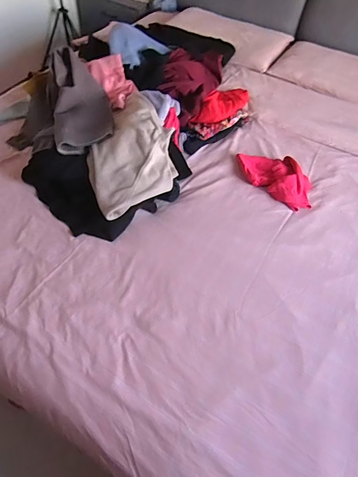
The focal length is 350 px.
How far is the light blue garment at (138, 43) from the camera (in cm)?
157.8
